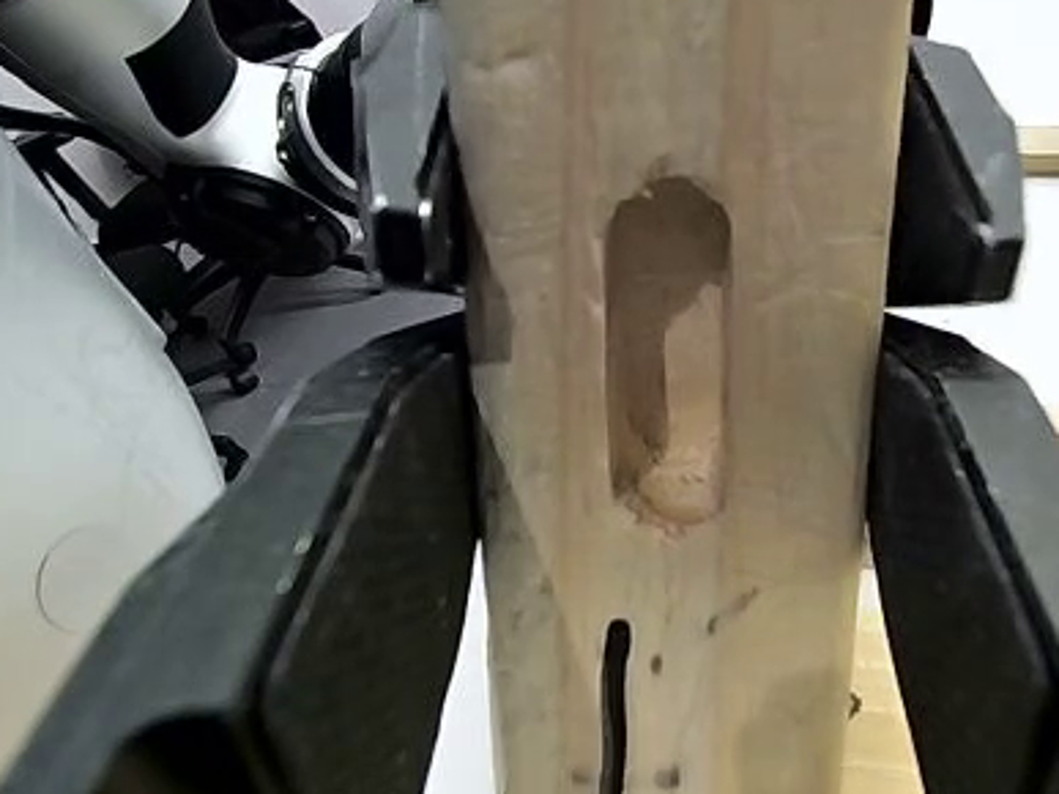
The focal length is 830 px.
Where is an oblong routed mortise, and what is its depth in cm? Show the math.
Position in the image: (671, 338)
Edges: (606, 354), (723, 354)
Size in pixels = 723 - 606 = 117 px
Actual size ≈ 1.1 cm
Depth = focal length · actual size / size in pixels = 830 · 1.1 / 117 = 7.8 cm
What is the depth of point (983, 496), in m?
0.062
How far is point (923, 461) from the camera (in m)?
0.071
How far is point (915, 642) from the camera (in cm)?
7.4
